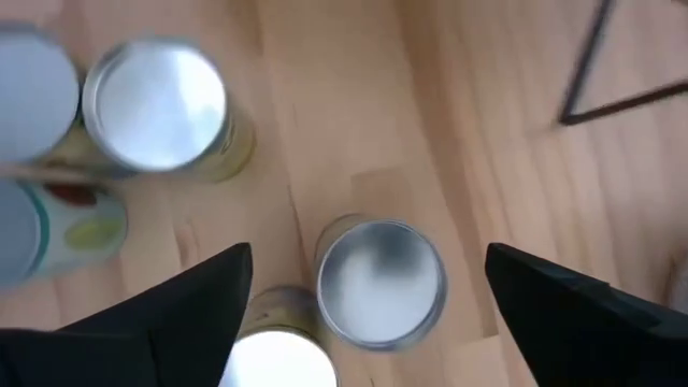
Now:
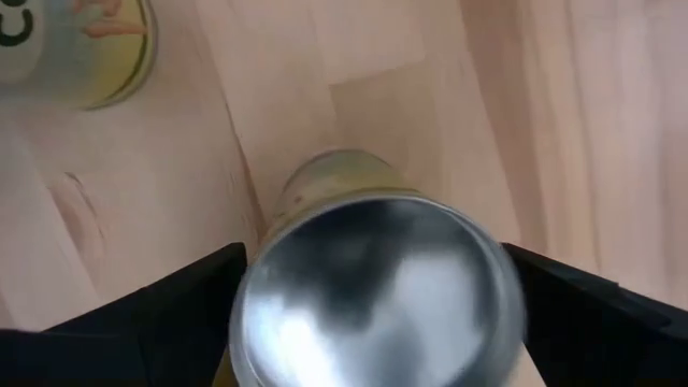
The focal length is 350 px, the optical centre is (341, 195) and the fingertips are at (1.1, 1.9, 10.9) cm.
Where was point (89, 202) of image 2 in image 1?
[197, 240]
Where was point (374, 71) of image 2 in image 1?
[377, 168]
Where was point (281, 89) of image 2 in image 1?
[322, 177]
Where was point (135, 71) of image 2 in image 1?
[244, 163]
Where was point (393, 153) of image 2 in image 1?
[387, 217]
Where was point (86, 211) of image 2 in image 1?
[193, 245]
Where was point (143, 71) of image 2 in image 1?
[245, 163]
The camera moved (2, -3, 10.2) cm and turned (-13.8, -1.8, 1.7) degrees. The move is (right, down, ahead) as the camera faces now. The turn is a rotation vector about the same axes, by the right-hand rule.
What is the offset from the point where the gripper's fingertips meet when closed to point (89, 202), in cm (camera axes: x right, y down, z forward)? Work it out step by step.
Match in image 1: (197, 240)
Lens distortion: small
With the camera's turn undone = (197, 240) rotated by (13.8, 1.8, -1.7) degrees = (210, 159)
Parallax in x = 210 - 89 = 121 px
Pixels from centre = 210 - 341 = -131 px
Depth = (focal length × move right - pixels from centre × move ahead) / parallax = (350 × 2 - (-131) × 10.2) / 121 = (700 - (-1336.2)) / 121 = 2036.2 / 121 = 16.8 cm
Right of the camera = (x - centre x) × depth / focal length = (89 - 341) × 16.8 / 350 = -12.1 cm
Down from the camera = (y - centre y) × depth / focal length = (202 - 195) × 16.8 / 350 = 0.3 cm
Offset = (right, down, depth) - fingertips = (-12.1, 0.3, 16.8) - (1.1, 1.9, 10.9) = (-13.2, -1.6, 5.9) cm
Between the fingers? no
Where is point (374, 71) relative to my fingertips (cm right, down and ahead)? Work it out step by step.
Match in image 1: (377, 168)
Lens distortion: small
With the camera's turn undone = (377, 168) rotated by (13.8, 1.8, -1.7) degrees = (388, 78)
Parallax in x = 388 - 374 = 14 px
Pixels from centre = 388 - 341 = 47 px
Depth = (focal length × move right - pixels from centre × move ahead) / parallax = (350 × 2 - 47 × 10.2) / 14 = (700 - 479.4) / 14 = 220.6 / 14 = 15.8 cm
Right of the camera = (x - centre x) × depth / focal length = (374 - 341) × 15.8 / 350 = 1.5 cm
Down from the camera = (y - centre y) × depth / focal length = (71 - 195) × 15.8 / 350 = -5.6 cm
Offset = (right, down, depth) - fingertips = (1.5, -5.6, 15.8) - (1.1, 1.9, 10.9) = (0.4, -7.5, 4.9) cm
Between the fingers? no
